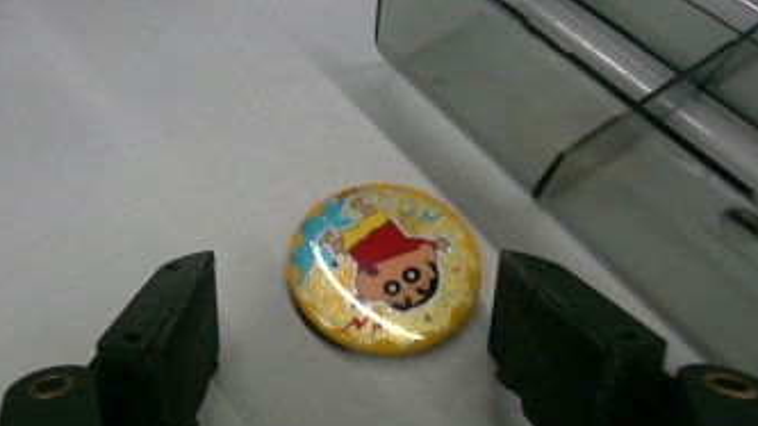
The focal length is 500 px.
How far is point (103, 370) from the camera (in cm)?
6.2
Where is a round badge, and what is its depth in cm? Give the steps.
Location: (385, 263)
Edges: (290, 269), (479, 269)
Size in the image = 479 - 290 = 189 px
Physical size ≈ 4.2 cm
Depth = focal length × physical size / size in the image = 500 × 4.2 / 189 = 11.1 cm
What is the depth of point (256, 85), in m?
0.146
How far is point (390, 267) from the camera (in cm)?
11.1
